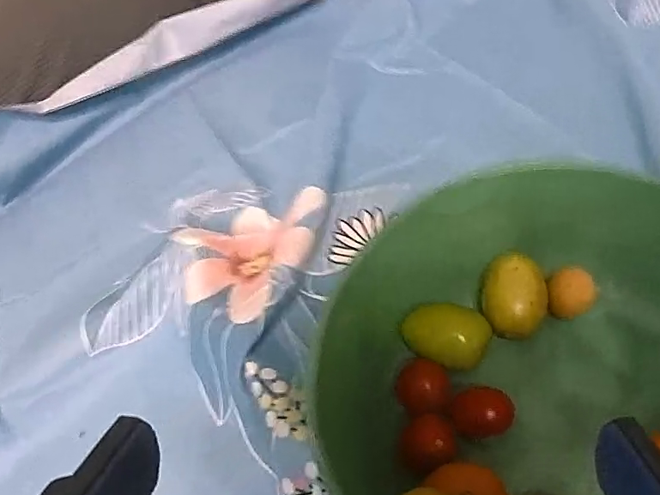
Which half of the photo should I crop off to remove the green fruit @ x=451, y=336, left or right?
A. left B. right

B

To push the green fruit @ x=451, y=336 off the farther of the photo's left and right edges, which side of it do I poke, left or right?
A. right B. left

A

